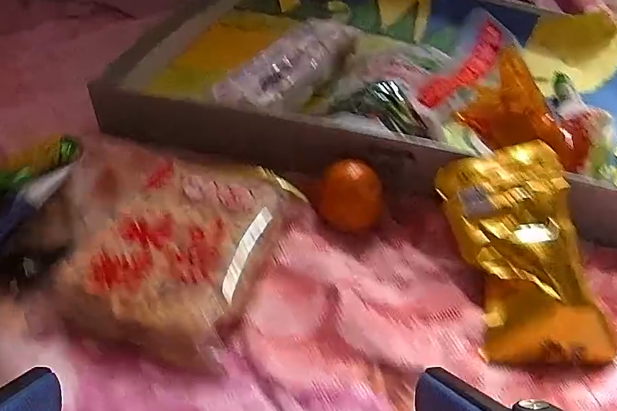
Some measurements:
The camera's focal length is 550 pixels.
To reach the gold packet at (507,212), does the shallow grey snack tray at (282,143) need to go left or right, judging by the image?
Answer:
right
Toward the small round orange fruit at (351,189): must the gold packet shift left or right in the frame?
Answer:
left
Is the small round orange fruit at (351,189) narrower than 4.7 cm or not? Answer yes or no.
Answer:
Yes.
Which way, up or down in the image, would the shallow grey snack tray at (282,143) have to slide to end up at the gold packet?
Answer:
down
